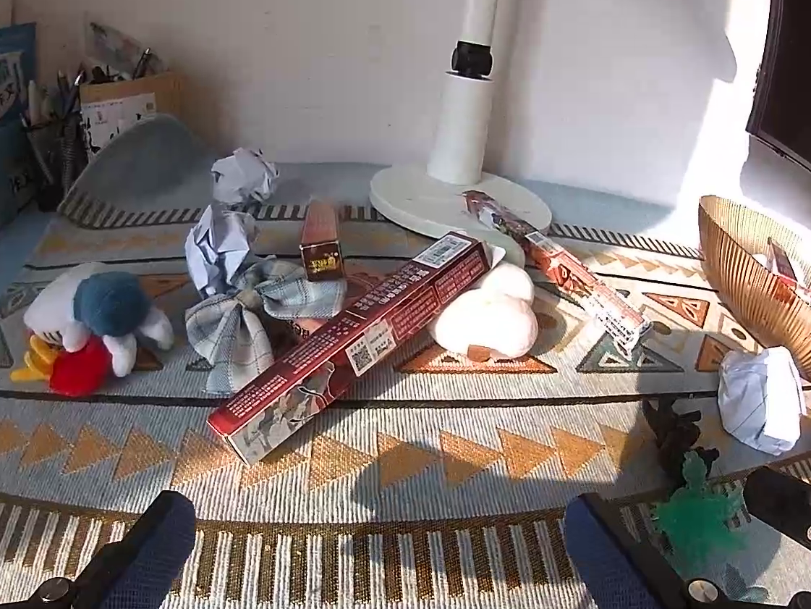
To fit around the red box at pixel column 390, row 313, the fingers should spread 1.0 inches.
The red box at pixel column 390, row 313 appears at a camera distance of 7.4 inches.
